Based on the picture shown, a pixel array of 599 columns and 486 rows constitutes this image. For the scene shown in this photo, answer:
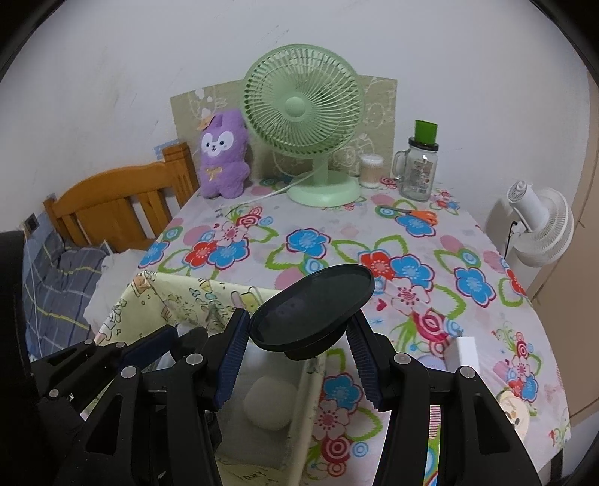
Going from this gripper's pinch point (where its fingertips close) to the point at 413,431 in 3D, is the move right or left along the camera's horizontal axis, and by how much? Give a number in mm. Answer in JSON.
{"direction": "right", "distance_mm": 30}

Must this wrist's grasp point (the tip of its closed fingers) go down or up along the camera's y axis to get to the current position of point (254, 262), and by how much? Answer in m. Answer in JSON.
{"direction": "up", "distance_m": 0.026}

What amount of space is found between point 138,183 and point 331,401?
757 mm

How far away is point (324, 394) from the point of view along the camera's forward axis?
0.199 meters

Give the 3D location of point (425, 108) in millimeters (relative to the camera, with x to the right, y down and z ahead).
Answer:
(335, -389, 444)

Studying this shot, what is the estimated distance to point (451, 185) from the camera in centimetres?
57.6

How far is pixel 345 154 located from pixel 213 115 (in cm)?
36.3

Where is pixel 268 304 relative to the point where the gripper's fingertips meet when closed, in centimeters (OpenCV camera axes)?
(-1.8, -0.8, 0.2)

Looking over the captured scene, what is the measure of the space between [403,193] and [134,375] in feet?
1.844

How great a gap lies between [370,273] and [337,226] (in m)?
0.302

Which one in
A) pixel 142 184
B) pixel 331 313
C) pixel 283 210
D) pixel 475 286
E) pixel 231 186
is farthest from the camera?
pixel 142 184

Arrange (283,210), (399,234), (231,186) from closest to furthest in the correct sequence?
(399,234), (283,210), (231,186)

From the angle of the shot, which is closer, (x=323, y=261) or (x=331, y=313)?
(x=331, y=313)

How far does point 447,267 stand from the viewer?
313 mm

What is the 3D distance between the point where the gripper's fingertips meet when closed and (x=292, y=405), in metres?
0.102

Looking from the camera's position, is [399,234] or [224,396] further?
[399,234]

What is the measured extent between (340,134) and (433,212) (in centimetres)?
26.9

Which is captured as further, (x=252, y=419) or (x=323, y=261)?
(x=323, y=261)

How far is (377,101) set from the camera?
1.499 ft

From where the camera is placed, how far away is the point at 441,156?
20.69 inches

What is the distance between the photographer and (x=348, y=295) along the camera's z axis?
11.2 cm

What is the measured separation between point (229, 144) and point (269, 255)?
0.995 ft

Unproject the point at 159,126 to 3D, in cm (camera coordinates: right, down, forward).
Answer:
(-39.8, -37.6, 49.9)

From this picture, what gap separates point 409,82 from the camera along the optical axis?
40.4cm

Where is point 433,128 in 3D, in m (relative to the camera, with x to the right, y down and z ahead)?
(0.286, -0.268, 0.369)

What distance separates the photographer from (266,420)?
16.0cm

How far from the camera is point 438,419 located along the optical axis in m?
0.156
